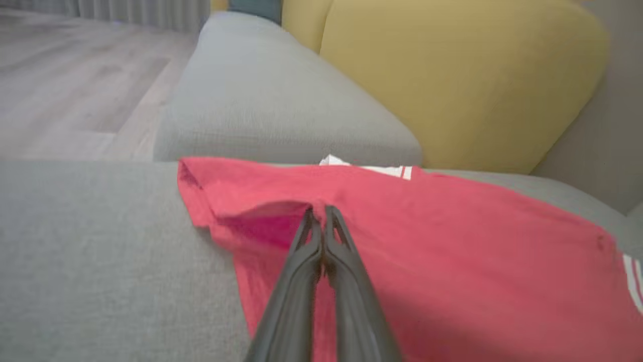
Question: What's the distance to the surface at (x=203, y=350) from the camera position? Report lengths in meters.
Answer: The depth of the surface at (x=203, y=350) is 0.123 m.

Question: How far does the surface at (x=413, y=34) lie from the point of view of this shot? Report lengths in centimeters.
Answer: Relative to the camera, the surface at (x=413, y=34) sits at a depth of 66.7 cm.

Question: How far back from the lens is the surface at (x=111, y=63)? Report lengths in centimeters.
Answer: From the lens, the surface at (x=111, y=63) is about 148.1 cm away.

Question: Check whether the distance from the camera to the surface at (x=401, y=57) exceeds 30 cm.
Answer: yes

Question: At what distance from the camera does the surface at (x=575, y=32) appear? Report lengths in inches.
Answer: The depth of the surface at (x=575, y=32) is 16.6 in.

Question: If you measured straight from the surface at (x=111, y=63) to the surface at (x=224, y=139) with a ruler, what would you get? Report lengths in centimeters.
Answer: A string stretched from the surface at (x=111, y=63) to the surface at (x=224, y=139) would measure 174.0 cm.

